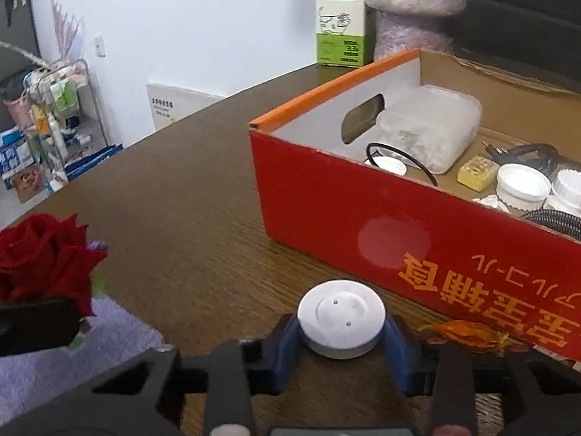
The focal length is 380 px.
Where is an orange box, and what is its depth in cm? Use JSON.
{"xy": [394, 234], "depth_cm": 16.1}
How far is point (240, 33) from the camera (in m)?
0.708
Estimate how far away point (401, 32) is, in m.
0.415
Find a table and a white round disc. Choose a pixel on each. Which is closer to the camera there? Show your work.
Table: at (199, 181), depth ≈ 27.5 cm
White round disc: at (342, 316), depth ≈ 15.0 cm
Depths: 15.0 < 27.5
Answer: white round disc
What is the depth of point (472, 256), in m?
0.144
